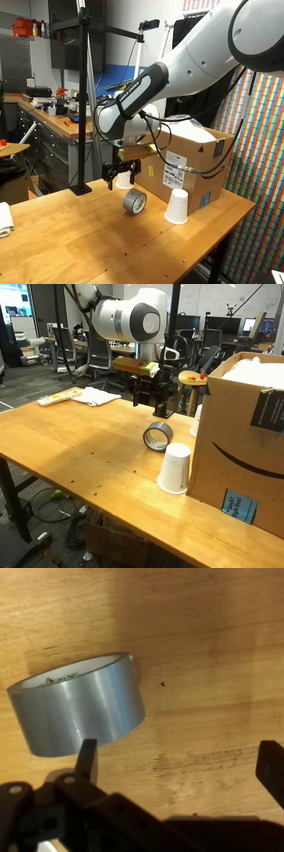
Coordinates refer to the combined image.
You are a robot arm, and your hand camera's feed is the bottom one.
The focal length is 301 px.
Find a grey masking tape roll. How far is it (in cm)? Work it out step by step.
Position in the image: (80, 713)
Opposite edges: (20, 726), (138, 687)
Size in pixels = √((138 − 20)² + (726 − 687)²) = 124 px
True size ≈ 8.9 cm
Depth = focal length × true size ÷ size in pixels = 301 × 8.9 ÷ 124 = 21.6 cm
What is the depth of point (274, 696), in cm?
27.3
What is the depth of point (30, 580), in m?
0.246
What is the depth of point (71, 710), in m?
0.196
